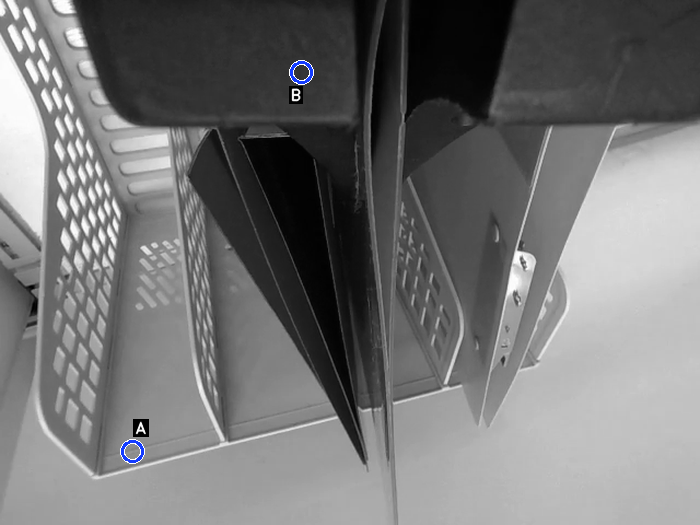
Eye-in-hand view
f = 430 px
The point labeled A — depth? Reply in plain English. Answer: Looks like 27.5 centimetres.
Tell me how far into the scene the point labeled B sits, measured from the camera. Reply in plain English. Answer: About 3.1 centimetres from the camera.
